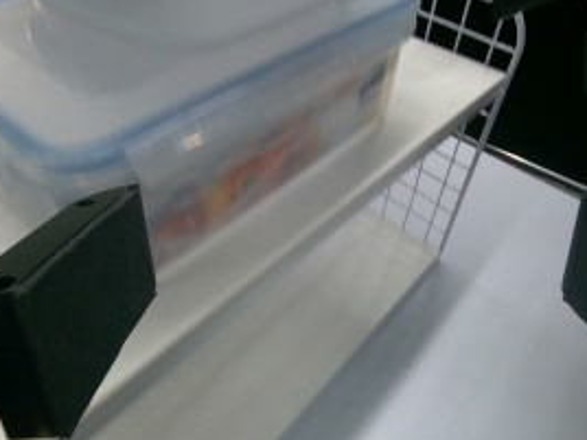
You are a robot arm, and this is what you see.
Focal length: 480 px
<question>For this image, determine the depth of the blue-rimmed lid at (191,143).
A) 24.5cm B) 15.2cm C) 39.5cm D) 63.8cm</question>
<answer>B</answer>
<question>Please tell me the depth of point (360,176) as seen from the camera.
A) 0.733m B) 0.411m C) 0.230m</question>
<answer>C</answer>
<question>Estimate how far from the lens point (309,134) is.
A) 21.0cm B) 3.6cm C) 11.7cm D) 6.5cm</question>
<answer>A</answer>
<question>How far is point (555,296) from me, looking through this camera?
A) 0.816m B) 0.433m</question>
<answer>B</answer>
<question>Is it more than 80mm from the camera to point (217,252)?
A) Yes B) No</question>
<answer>A</answer>
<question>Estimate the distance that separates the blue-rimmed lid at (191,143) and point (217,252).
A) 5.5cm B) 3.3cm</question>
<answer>A</answer>
